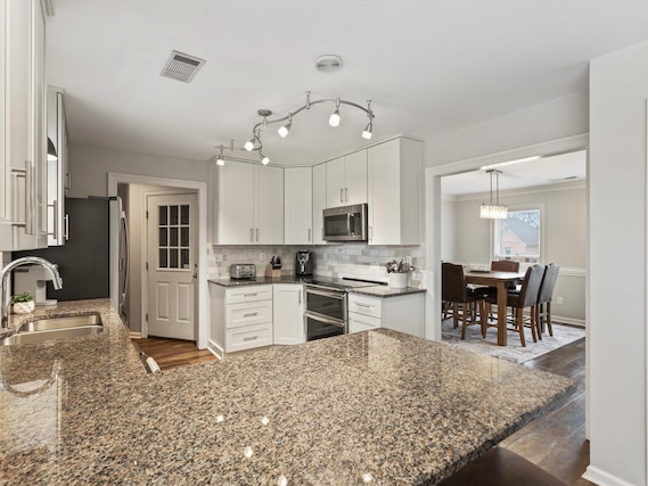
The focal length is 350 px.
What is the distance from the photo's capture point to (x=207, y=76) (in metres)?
2.09

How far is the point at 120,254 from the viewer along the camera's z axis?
2962mm

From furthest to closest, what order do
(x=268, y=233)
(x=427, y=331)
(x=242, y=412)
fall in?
(x=268, y=233)
(x=427, y=331)
(x=242, y=412)

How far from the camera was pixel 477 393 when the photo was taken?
1.05m

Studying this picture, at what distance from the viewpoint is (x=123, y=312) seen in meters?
3.24

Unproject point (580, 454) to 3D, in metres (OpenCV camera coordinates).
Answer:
(1.63, 1.35, 2.31)

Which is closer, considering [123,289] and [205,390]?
[205,390]

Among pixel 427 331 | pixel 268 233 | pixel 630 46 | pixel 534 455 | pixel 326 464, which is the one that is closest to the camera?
pixel 326 464

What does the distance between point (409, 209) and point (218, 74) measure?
2.02 m

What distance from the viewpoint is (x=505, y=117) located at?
110 inches

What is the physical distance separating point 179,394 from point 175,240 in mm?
4139

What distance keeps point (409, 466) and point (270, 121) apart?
2588 millimetres

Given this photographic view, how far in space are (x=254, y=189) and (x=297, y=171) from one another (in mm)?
617

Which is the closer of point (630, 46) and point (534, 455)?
point (630, 46)

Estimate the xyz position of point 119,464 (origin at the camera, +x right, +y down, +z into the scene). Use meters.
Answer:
(-0.41, 0.44, 0.68)

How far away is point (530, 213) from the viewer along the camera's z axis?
679cm

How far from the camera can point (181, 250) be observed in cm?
475

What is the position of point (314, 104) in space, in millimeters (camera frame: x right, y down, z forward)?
(-66, -963, 2444)

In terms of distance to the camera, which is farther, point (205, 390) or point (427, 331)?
point (427, 331)

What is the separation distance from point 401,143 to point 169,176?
2580 millimetres

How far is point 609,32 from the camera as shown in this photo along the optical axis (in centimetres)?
174

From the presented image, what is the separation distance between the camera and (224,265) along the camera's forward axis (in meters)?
4.38

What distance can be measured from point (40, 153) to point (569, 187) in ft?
23.6
